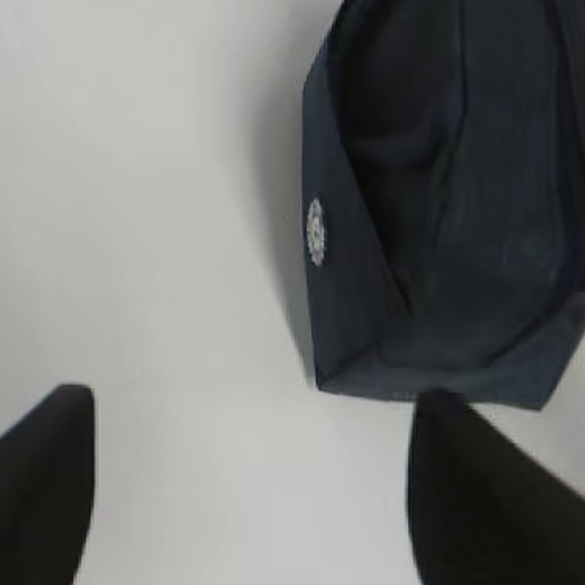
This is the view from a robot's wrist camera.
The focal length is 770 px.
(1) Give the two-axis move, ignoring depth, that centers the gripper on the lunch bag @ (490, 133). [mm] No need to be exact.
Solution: right: 88 millimetres, up: 0 millimetres
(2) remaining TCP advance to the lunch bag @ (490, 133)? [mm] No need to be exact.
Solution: 172 millimetres
